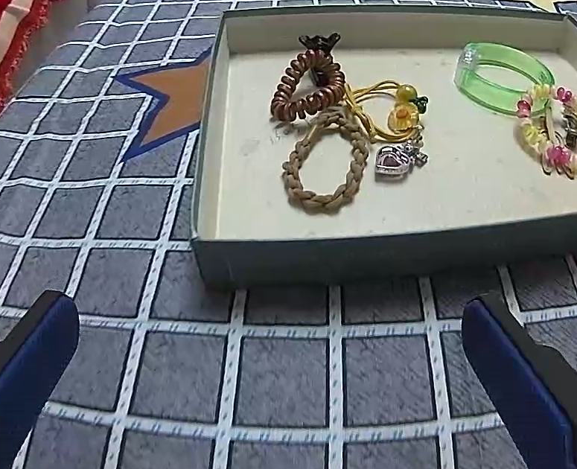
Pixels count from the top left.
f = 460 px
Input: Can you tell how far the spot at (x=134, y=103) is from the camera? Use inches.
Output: It's about 11.3 in away.
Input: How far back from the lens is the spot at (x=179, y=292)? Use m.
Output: About 0.193 m from the camera.
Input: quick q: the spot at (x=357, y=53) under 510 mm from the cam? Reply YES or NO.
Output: YES
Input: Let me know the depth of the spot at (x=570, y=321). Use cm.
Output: About 17.5 cm from the camera.
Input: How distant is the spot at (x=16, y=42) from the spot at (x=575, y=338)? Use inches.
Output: The distance is about 43.6 in.
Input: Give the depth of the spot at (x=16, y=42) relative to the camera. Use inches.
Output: Depth: 33.2 in.
